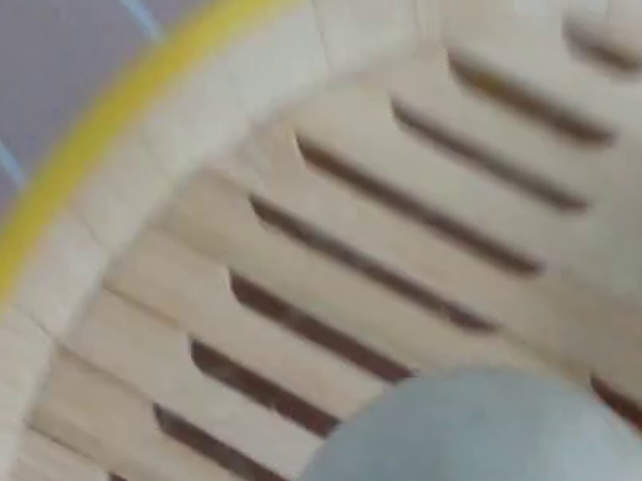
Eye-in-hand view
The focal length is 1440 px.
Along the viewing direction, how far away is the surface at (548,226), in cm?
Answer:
Somewhere near 26.5 centimetres.
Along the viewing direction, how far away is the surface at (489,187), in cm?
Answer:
Somewhere near 26.8 centimetres.
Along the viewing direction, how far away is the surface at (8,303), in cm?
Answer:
Somewhere near 24.0 centimetres.
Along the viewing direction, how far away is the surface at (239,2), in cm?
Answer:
Somewhere near 24.0 centimetres.
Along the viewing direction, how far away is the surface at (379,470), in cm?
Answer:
Somewhere near 12.9 centimetres.
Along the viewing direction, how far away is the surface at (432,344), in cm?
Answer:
Somewhere near 26.2 centimetres.
